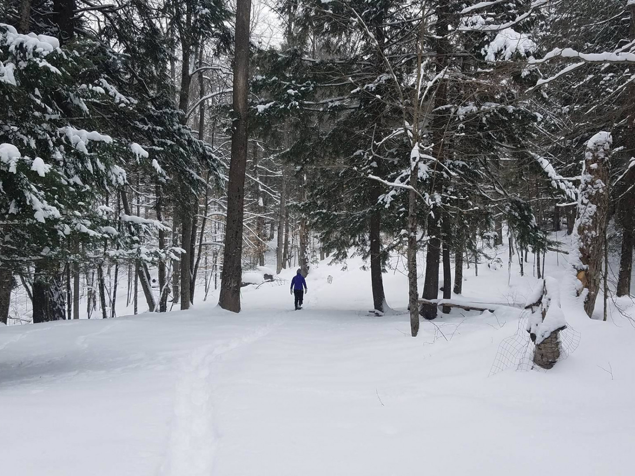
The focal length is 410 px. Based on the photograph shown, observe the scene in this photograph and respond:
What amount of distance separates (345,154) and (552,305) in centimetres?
952

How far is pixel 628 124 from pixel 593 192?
16.3 ft

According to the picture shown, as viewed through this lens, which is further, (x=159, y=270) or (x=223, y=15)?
(x=159, y=270)

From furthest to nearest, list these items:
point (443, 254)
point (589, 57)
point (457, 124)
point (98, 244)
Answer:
1. point (443, 254)
2. point (457, 124)
3. point (98, 244)
4. point (589, 57)

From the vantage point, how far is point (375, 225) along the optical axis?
13034mm

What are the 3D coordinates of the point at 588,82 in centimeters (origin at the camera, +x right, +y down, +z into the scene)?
(658, -378, 983)

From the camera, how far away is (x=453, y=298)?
18.2m

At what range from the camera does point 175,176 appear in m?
10.7

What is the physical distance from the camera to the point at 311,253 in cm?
3439

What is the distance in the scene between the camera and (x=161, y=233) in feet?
52.4

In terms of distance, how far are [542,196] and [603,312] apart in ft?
21.5

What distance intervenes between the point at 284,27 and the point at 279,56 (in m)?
2.40

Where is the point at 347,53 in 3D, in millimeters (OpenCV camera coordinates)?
(907, -5619, 12439)

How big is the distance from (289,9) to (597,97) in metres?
8.77

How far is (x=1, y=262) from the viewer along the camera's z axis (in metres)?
6.21

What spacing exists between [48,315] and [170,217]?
872 cm

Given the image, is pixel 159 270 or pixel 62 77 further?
pixel 159 270

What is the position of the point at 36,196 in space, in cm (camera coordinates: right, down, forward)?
(-331, -49, 489)

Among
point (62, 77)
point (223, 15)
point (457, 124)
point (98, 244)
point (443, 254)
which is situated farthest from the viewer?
point (443, 254)

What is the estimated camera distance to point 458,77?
7.36 meters

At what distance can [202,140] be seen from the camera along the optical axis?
11586 mm

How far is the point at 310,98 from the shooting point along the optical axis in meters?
13.4

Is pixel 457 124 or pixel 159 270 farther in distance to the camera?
pixel 159 270
